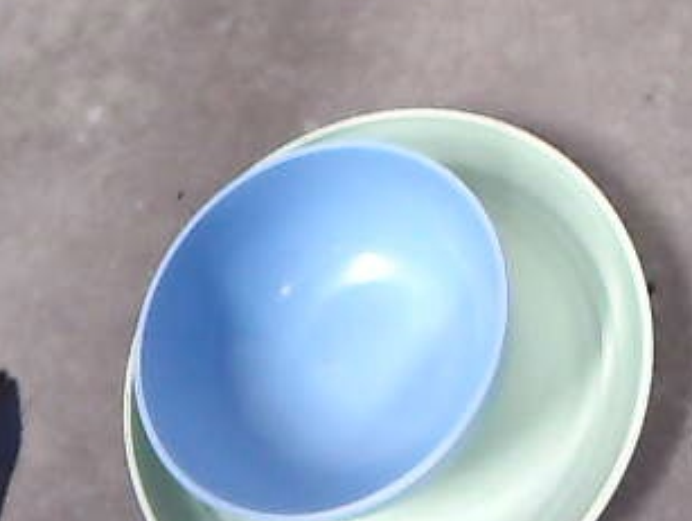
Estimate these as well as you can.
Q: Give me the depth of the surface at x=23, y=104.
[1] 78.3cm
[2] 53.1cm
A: 2
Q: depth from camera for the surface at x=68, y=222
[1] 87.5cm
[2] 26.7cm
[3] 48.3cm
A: 3
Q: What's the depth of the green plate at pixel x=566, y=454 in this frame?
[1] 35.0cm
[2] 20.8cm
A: 1
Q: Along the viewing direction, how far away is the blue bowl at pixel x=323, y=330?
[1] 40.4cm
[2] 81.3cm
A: 1
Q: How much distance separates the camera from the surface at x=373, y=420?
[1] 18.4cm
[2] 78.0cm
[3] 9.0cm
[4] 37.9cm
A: 4
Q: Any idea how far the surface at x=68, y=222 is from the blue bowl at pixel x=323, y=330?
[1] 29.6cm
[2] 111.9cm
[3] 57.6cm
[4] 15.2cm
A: 4
